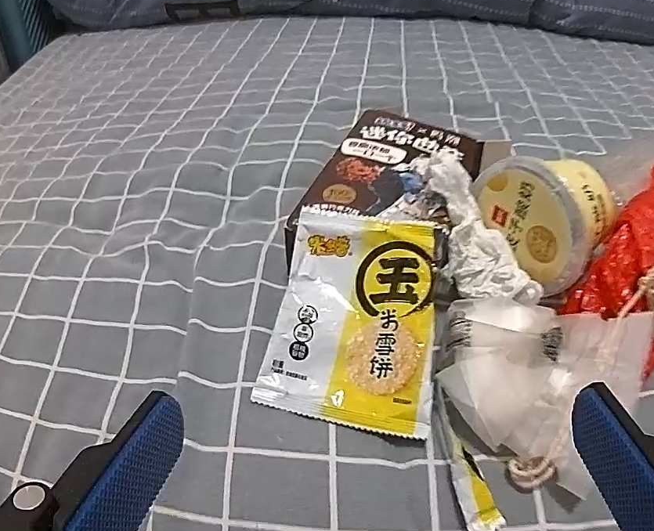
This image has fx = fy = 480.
Comparing pixel <652, 432> and pixel <547, 57>, the more distant object is pixel <547, 57>.
The distance between the lens and pixel <160, 287> is 12.3 in.
A straight line from pixel <600, 362> to pixel <547, 57> would be 23.6 in long.
Pixel <536, 201> appears at a camera distance of 10.1 in.
Between pixel <259, 325> and pixel <549, 324>, the one more in the foreground is pixel <549, 324>.
Pixel <600, 362> has a depth from the camera of 8.3 in.
